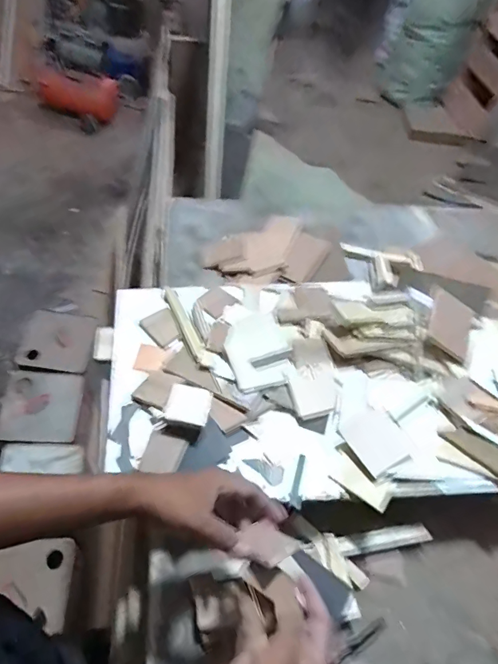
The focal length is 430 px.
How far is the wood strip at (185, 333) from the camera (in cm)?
76.0
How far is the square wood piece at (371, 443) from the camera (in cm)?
61.1
